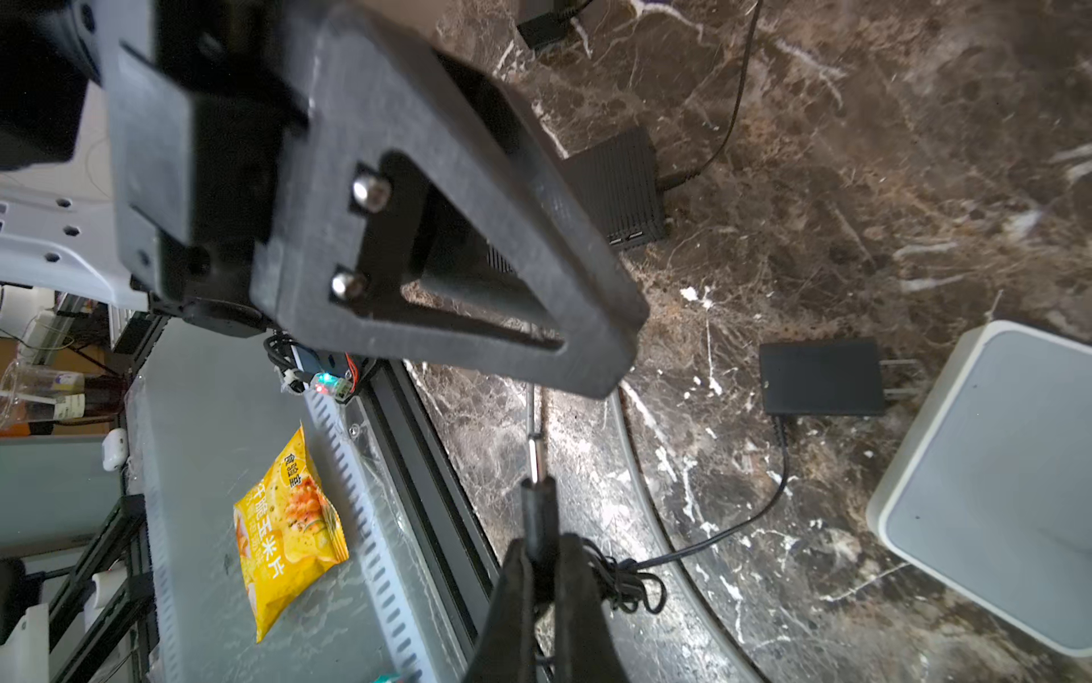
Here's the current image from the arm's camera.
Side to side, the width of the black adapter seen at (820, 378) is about 3 cm.
